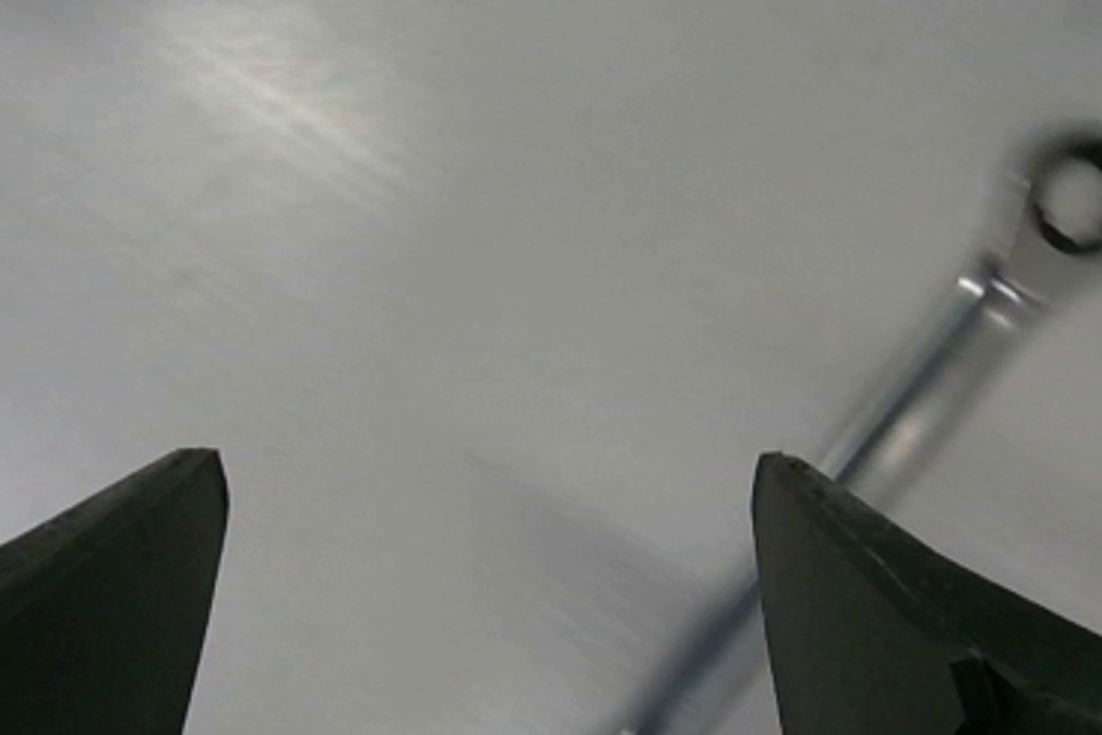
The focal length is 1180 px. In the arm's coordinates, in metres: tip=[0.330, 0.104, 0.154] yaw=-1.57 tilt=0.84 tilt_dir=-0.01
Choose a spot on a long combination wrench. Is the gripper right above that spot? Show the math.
Long combination wrench: pixel (1076, 198)
Where the gripper would land: (504, 389)
Gap right in the image ≈ 0.139 m
Gap up in the image ≈ 0.047 m
Image right, in the arm's axes = (cos(yaw), sin(yaw)) = (cos(-1.57), sin(-1.57)) = (0.001, -1.000)
Image up, in the arm's axes = (-sin(yaw), cos(yaw)) = (1.000, 0.001)
Move = gap right × image right + gap up × image up = 0.139 × (0.001, -1.000) + 0.047 × (1.000, 0.001) = (0.047, -0.139) m
New position = tip + move = (0.330, 0.104) + (0.047, -0.139) = (0.377, -0.035) m
Length of the move = √(0.047² + (-0.139)²) = 0.147 m
Lined up (within 0.02 m)? 0.147 ≥ 0.02, so no
